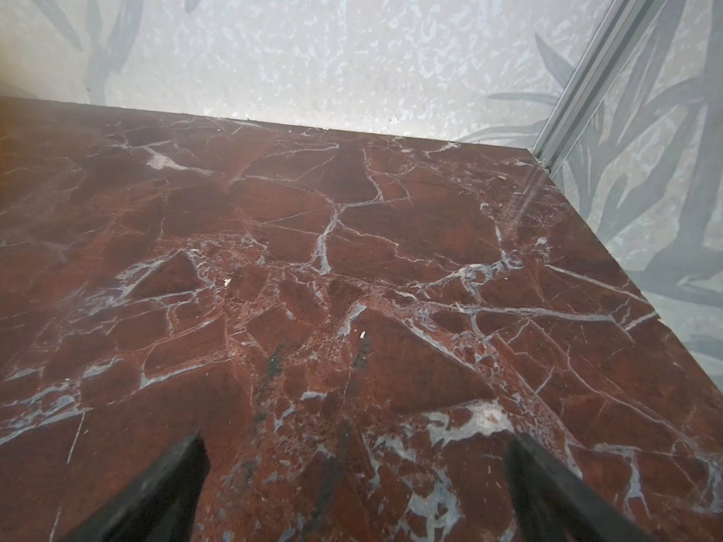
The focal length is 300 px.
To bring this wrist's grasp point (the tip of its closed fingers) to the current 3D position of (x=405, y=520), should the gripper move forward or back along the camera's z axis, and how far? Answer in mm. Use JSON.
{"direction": "forward", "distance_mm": 48}

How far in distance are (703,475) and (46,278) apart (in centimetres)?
41.4

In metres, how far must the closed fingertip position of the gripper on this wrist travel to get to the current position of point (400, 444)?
0.081

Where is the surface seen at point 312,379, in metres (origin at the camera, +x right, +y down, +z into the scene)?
(-0.029, 0.060, 0.178)

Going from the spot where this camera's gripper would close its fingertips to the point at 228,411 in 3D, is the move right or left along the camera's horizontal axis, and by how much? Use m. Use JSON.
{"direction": "left", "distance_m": 0.067}

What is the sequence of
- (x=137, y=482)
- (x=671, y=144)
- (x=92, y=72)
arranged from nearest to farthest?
(x=137, y=482) → (x=671, y=144) → (x=92, y=72)

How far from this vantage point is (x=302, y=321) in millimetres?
202

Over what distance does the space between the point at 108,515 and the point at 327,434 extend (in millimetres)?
110

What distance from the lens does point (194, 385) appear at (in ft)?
0.545

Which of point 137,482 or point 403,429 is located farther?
point 403,429

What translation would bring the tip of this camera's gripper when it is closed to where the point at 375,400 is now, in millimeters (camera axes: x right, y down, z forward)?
(12, 19, 82)

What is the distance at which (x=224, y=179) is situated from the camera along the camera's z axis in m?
0.286

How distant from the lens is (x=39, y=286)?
190 mm

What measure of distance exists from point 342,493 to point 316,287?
120 millimetres

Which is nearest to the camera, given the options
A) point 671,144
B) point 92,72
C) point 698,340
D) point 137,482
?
point 137,482

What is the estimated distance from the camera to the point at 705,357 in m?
0.276

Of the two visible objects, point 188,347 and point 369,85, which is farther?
point 369,85

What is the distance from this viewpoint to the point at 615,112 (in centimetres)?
36.7

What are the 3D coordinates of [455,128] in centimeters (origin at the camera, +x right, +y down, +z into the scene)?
(13.0, -18.7, 43.3)

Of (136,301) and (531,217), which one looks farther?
(531,217)

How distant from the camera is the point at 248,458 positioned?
148 mm

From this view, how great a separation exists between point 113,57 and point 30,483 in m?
0.412

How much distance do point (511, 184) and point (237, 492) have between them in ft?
1.197

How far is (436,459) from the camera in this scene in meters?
0.161

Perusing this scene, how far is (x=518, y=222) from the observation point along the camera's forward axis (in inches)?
12.10

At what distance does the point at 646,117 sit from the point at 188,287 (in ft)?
1.537

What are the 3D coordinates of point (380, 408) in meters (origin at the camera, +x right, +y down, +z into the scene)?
(0.010, 0.074, 0.173)
